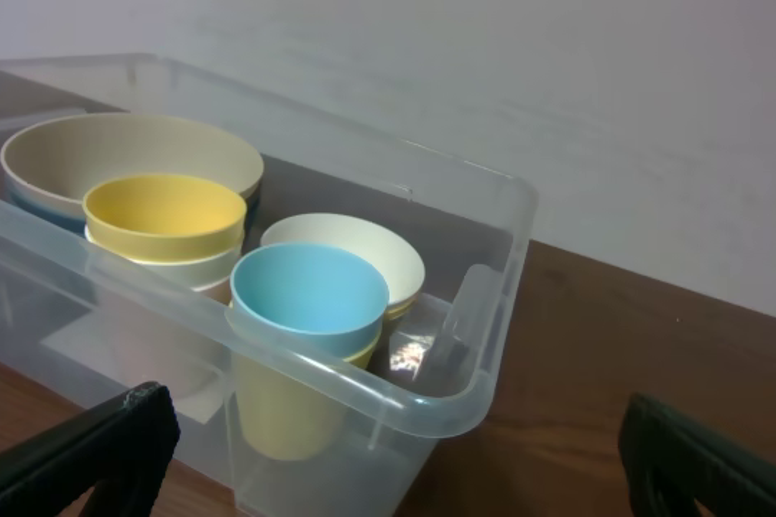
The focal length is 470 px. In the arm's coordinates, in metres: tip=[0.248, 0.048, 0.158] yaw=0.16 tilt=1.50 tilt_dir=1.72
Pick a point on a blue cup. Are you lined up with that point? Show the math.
Blue cup: at (311, 289)
Spot straight below the gripper: below the picture
Error right in the picture ≈ -0.032 m
Error up in the picture ≈ 0.145 m
Picture right, in the arm's axes = (cos(yaw), sin(yaw)) = (cos(0.16), sin(0.16)) = (0.987, 0.159)
Picture up, in the arm's axes = (-sin(yaw), cos(yaw)) = (-0.159, 0.987)
Move = error right × picture right + error up × picture up = -0.032 × (0.987, 0.159) + 0.145 × (-0.159, 0.987) = (-0.055, 0.138) m
New position = tip + move = (0.248, 0.048) + (-0.055, 0.138) = (0.193, 0.186) m
Distance to move = √((-0.055)² + 0.138²) = 0.149 m
Lined up (within 0.02 m)? 0.149 ≥ 0.02, so no
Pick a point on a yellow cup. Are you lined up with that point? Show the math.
Yellow cup: at (291, 417)
Spot straight below the gripper: below the picture
Error right in the picture ≈ -0.026 m
Error up in the picture ≈ 0.058 m
Picture right, in the arm's axes = (cos(yaw), sin(yaw)) = (cos(0.16), sin(0.16)) = (0.987, 0.159)
Picture up, in the arm's axes = (-sin(yaw), cos(yaw)) = (-0.159, 0.987)
Move = error right × picture right + error up × picture up = -0.026 × (0.987, 0.159) + 0.058 × (-0.159, 0.987) = (-0.035, 0.053) m
New position = tip + move = (0.248, 0.048) + (-0.035, 0.053) = (0.213, 0.101) m
Distance to move = √((-0.035)² + 0.053²) = 0.064 m
Lined up (within 0.02 m)? 0.064 ≥ 0.02, so no
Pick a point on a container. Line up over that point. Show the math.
Container: at (23, 277)
Spot straight below the gripper: below the picture
Error right in the picture ≈ -0.161 m
Error up in the picture ≈ 0.114 m
Picture right, in the arm's axes = (cos(yaw), sin(yaw)) = (cos(0.16), sin(0.16)) = (0.987, 0.159)
Picture up, in the arm's axes = (-sin(yaw), cos(yaw)) = (-0.159, 0.987)
Move = error right × picture right + error up × picture up = -0.161 × (0.987, 0.159) + 0.114 × (-0.159, 0.987) = (-0.177, 0.087) m
New position = tip + move = (0.248, 0.048) + (-0.177, 0.087) = (0.071, 0.135) m
Distance to move = √((-0.177)² + 0.087²) = 0.197 m
Lined up to begin with (within 0.02 m)? 0.197 ≥ 0.02, so no
